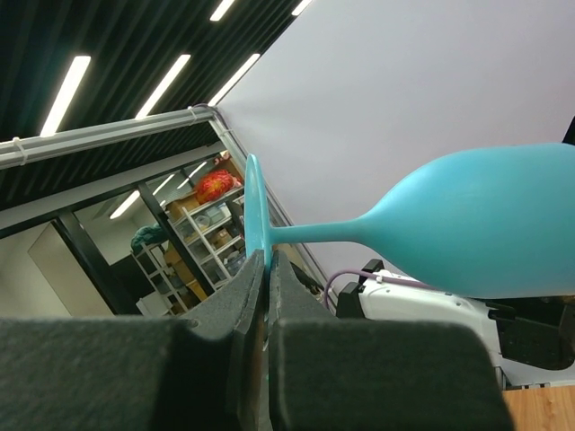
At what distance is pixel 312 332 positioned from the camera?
0.033 meters

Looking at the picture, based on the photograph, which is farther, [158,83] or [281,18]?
[281,18]

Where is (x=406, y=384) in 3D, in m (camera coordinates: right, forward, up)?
(0.010, 0.030, -0.015)

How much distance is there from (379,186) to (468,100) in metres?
0.250

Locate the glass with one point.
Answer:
(485,220)

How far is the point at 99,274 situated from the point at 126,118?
188.9 centimetres

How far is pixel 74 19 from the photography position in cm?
195.4

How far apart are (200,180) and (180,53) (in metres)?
2.033

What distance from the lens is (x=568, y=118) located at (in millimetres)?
589

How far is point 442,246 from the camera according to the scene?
149 mm

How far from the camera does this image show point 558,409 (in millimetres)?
658

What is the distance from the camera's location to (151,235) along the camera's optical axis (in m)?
4.643

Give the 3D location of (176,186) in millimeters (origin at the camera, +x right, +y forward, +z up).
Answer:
(-1473, 4750, 365)

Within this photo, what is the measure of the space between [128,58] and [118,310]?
276.6 centimetres

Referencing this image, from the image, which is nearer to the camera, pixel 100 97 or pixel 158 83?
pixel 100 97

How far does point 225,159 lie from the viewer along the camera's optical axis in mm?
4944

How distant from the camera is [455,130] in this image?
683mm
